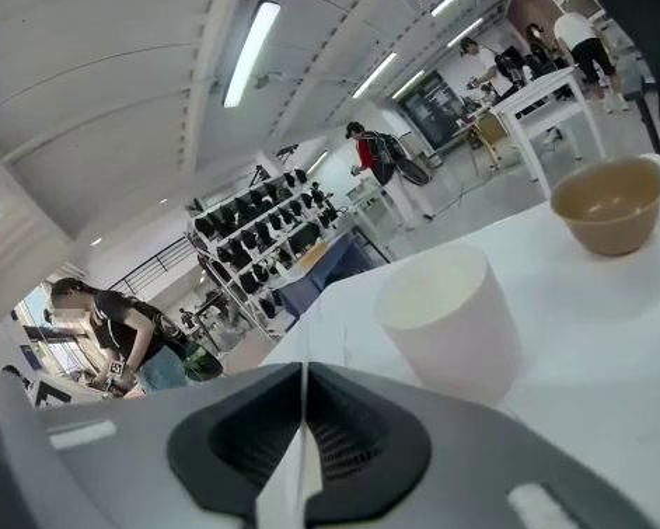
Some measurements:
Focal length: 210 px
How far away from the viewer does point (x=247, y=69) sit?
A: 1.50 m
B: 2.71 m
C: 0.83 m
A
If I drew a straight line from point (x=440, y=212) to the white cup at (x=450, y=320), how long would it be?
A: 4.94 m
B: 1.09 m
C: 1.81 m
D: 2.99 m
D
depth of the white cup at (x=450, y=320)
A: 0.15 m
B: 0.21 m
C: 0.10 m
C
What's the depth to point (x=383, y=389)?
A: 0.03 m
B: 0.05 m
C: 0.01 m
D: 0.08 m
D
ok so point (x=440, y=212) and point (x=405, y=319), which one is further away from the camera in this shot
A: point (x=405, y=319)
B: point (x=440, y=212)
B
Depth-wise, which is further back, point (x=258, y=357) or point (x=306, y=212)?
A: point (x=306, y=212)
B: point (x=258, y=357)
A
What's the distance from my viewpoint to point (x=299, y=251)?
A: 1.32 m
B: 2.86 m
B
